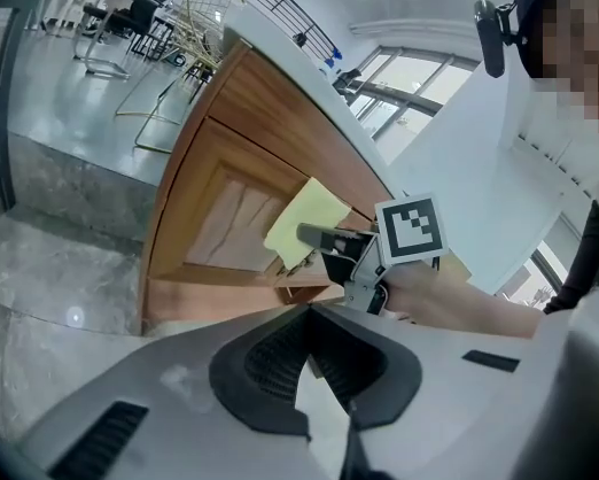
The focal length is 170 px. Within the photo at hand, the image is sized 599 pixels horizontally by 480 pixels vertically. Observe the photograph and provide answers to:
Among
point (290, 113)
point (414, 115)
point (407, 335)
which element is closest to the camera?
point (407, 335)

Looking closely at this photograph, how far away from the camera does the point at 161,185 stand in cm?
15.3

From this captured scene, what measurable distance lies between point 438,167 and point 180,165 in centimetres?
303.0

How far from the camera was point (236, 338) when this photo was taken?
2.79 inches

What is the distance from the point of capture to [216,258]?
0.949 ft

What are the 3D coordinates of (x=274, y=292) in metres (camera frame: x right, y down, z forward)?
(-0.111, 0.236, 0.771)

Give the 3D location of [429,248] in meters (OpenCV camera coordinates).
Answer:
(0.122, 0.011, 0.141)

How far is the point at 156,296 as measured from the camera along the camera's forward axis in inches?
17.04

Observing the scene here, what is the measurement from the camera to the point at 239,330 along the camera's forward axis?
7.7cm

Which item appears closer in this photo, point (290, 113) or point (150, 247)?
point (290, 113)

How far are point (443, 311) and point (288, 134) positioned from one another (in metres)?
0.263

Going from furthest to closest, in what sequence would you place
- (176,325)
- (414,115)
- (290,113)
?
(414,115) → (176,325) → (290,113)

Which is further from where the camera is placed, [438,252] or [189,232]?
[189,232]

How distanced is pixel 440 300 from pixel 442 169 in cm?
286.1

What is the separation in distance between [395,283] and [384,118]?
4.329 m

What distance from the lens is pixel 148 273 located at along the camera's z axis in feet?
0.791

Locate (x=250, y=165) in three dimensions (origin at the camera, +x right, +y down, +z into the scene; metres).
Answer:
(-0.056, -0.083, 0.183)

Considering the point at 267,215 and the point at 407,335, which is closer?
the point at 407,335

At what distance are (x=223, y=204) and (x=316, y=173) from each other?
0.427ft

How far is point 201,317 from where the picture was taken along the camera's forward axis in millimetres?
502

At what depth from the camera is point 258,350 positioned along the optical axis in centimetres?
6.9

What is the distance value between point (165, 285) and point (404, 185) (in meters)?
2.948

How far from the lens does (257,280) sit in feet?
1.296
